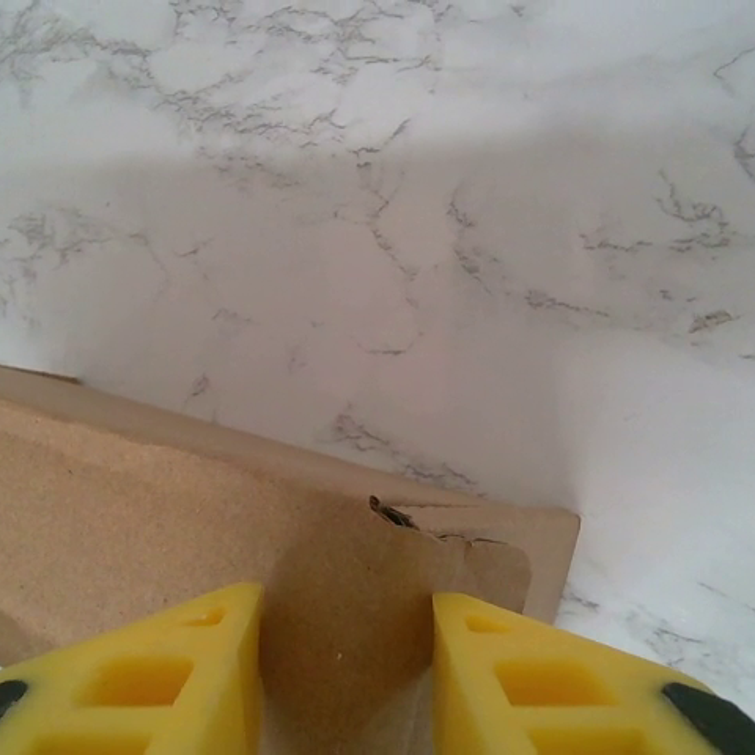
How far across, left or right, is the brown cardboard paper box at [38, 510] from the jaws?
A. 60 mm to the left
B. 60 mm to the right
A
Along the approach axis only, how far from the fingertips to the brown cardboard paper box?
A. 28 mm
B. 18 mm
A
